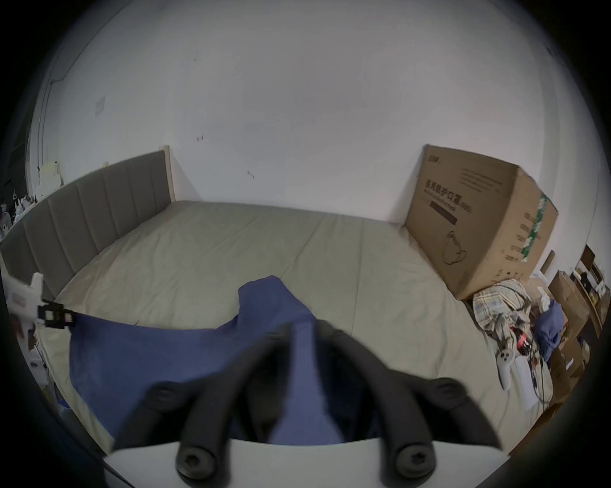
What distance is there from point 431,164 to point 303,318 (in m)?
0.91

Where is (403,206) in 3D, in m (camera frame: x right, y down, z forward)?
(0.568, -0.222, 0.939)

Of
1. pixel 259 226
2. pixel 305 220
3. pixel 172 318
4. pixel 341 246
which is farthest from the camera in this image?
pixel 305 220

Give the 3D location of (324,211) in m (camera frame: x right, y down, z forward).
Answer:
(0.102, -0.182, 0.989)

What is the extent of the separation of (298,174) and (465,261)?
851 millimetres

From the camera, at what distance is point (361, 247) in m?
0.69

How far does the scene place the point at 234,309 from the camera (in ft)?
1.29

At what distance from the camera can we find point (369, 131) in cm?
75.1

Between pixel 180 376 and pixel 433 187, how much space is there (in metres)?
1.09

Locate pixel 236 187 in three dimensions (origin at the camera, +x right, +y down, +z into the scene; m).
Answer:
(-0.400, -0.331, 0.964)

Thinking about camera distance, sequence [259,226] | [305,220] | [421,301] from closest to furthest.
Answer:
[421,301], [259,226], [305,220]

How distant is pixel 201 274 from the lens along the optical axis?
1.550 ft

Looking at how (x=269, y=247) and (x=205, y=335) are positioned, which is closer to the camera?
(x=205, y=335)

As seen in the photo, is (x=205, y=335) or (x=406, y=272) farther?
(x=406, y=272)

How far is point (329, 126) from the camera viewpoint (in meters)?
0.76

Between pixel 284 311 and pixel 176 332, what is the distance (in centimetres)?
25.5

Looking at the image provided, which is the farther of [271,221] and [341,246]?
[271,221]

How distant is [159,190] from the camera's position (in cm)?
83.4

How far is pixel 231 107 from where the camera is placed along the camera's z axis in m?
0.72

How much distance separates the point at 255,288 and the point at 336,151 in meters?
0.75

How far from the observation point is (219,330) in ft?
1.09

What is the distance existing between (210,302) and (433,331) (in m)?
0.59

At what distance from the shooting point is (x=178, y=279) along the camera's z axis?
442mm
